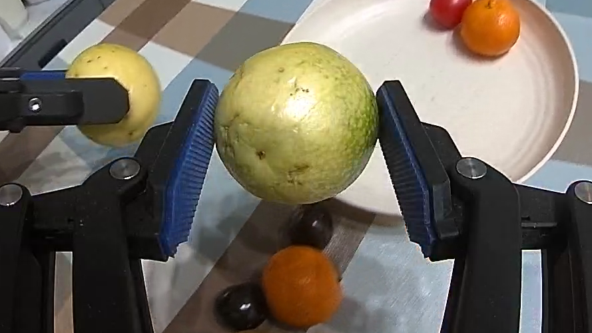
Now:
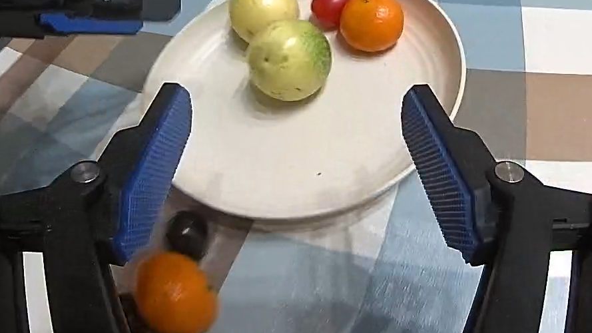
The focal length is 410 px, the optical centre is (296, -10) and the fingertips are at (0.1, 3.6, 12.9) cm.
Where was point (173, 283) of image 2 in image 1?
[300, 274]
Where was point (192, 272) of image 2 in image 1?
[317, 263]
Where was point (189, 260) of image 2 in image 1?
[313, 252]
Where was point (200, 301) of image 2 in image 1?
[323, 291]
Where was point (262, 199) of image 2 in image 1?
[380, 194]
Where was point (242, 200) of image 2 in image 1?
[361, 194]
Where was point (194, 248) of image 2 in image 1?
[319, 240]
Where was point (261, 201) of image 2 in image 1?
[379, 195]
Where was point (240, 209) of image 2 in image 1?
[360, 202]
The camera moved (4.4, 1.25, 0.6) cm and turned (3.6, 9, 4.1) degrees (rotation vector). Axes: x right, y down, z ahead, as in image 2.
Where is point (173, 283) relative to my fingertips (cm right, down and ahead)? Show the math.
In image 1: (300, 274)
Lens distortion: too large to triangulate
Estimated depth ≈ 13.4 cm
Right of the camera ≈ -5.2 cm
Down from the camera ≈ 12.3 cm
From the fingertips = (right, down, depth) − fingertips = (-5.2, 12.3, 13.4) − (0.1, 3.6, 12.9) = (-5.3, 8.7, 0.5) cm
If I closed now, would that point be between the fingertips? no
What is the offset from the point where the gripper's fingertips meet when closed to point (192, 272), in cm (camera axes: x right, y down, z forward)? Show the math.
In image 1: (317, 263)
Lens distortion: too large to triangulate
Estimated depth ≈ 14.3 cm
Right of the camera ≈ -4.6 cm
Down from the camera ≈ 12.3 cm
From the fingertips = (right, down, depth) − fingertips = (-4.6, 12.3, 14.3) − (0.1, 3.6, 12.9) = (-4.7, 8.7, 1.4) cm
If I closed now, would that point be between the fingertips? no
